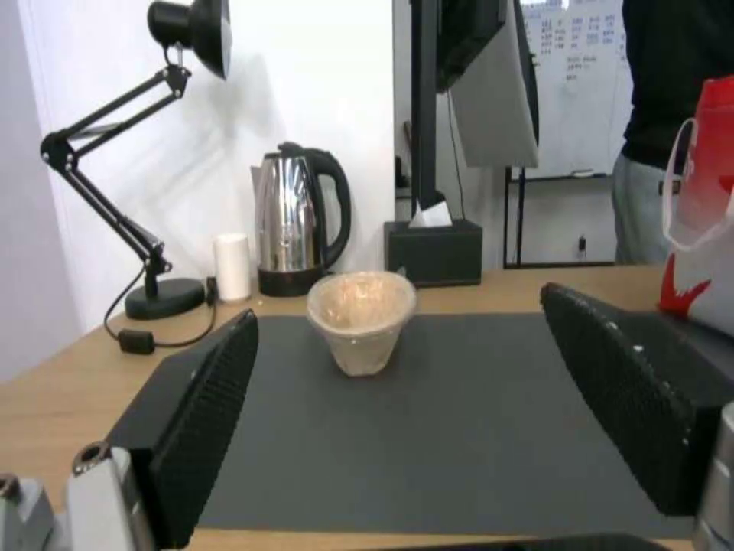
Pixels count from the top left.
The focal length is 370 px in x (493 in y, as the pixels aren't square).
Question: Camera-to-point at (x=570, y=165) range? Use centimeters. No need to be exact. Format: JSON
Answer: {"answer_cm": 267}

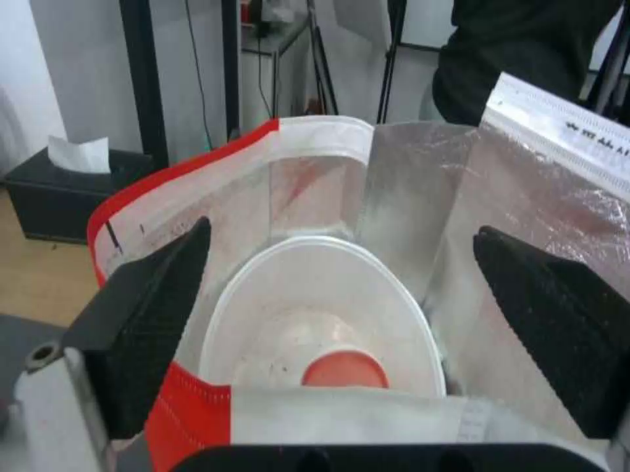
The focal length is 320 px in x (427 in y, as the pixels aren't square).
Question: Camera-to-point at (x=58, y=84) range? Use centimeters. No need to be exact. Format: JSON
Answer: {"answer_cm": 59}

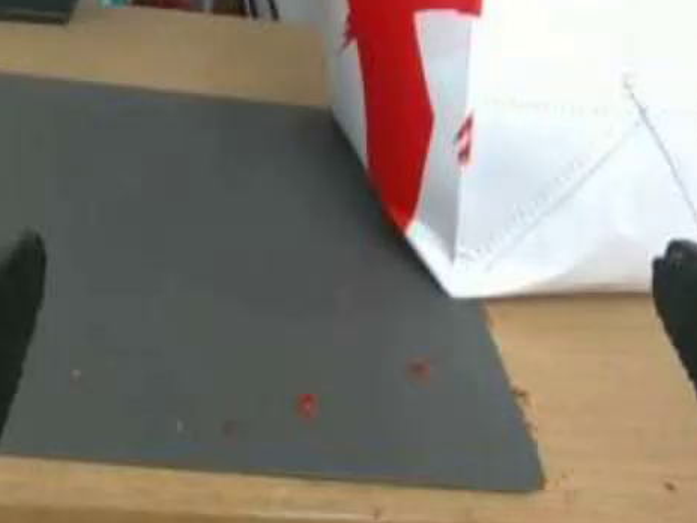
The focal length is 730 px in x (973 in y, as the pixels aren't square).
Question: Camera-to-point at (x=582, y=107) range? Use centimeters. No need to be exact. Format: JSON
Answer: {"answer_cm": 43}

